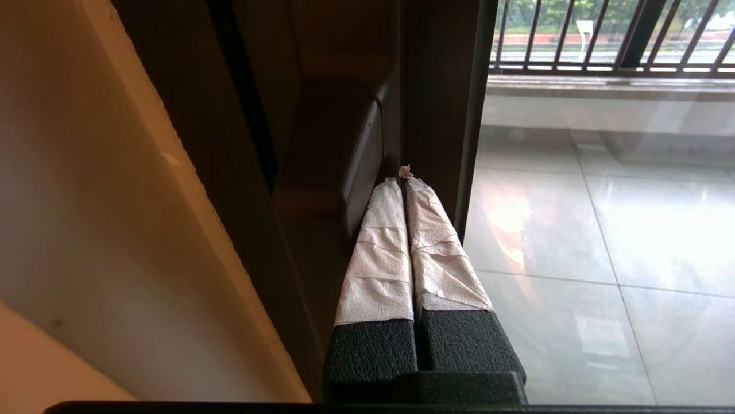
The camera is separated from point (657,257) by 1.40m.
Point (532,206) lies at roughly 1.65m from the camera.
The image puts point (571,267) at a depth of 1.40m.
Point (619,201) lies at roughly 1.63m from the camera.
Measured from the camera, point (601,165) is 1.80m away.
